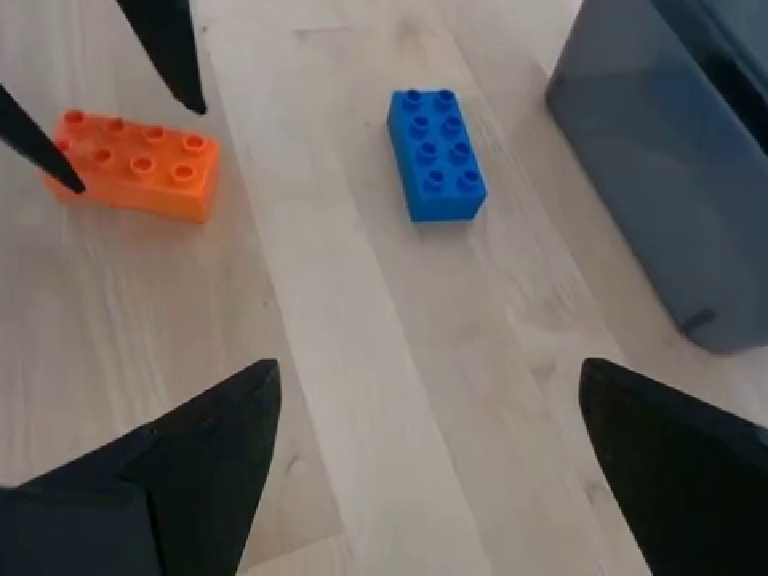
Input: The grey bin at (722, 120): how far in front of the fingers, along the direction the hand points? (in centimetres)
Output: About 10.6 cm.
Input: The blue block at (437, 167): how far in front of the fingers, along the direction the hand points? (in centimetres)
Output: About 14.3 cm.
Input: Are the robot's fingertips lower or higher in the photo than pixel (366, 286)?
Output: In the photo, the robot's fingertips appear lower than pixel (366, 286).
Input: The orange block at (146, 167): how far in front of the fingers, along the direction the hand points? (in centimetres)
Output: About 11.3 cm.
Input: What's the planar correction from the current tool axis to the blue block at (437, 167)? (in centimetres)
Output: The in-plane displacement from the gripper axis to the blue block at (437, 167) amounts to 1.5 cm to the right and 2.6 cm up.
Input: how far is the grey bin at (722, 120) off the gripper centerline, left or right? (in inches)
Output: 4.6 in to the right, more or less.
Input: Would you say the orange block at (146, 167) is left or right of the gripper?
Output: Easy: left.
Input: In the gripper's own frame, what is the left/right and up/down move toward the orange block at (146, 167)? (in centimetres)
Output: It's 10.3 cm to the left and 3.0 cm up in the gripper's frame.
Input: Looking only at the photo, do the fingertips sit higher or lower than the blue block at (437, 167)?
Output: In the photo, the fingertips appear lower than the blue block at (437, 167).
